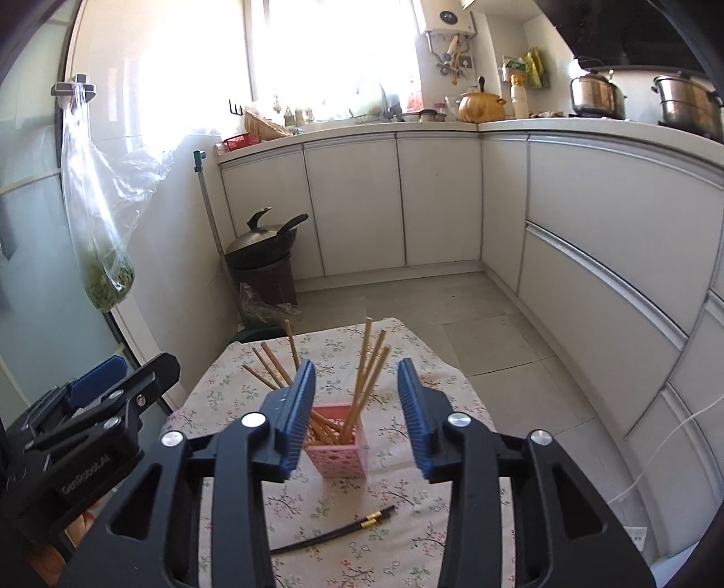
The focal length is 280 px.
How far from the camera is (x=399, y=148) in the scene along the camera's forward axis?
1072 mm

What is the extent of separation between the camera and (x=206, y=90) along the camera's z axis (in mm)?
855

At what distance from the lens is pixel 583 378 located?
63.0cm

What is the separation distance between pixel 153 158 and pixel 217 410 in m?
0.477

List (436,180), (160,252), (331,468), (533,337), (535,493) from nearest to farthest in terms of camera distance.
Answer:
(535,493), (331,468), (160,252), (533,337), (436,180)

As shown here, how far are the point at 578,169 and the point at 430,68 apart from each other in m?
1.326

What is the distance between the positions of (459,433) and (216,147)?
4.540 ft

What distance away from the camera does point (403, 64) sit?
126.9cm

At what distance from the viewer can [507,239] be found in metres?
1.027

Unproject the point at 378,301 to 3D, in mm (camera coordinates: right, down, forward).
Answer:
(99, 8, 1300)

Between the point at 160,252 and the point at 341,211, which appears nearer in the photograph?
the point at 160,252

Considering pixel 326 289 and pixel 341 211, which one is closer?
pixel 341 211

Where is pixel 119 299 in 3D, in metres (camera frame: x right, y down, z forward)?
(-0.348, 0.000, 0.296)

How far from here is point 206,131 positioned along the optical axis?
3.017 ft

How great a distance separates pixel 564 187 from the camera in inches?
23.55

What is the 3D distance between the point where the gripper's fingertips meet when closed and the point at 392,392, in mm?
386

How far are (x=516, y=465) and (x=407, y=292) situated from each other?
4.208 feet

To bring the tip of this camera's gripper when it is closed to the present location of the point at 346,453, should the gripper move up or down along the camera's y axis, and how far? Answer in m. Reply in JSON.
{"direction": "down", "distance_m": 0.158}

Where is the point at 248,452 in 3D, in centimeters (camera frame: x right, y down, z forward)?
(-3.1, 4.4, 6.7)

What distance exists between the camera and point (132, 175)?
0.933 feet

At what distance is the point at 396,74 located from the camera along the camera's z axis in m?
1.311

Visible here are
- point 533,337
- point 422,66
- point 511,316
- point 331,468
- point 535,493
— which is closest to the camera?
point 535,493

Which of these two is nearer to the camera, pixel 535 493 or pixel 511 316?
pixel 535 493

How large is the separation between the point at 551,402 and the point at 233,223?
1.475 metres

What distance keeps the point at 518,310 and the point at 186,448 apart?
126.3 cm

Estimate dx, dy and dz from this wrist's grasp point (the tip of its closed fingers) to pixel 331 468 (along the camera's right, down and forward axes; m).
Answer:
(-0.038, 0.202, 0.210)

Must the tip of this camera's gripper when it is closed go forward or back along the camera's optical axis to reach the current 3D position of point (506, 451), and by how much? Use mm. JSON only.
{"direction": "back", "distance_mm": 60}
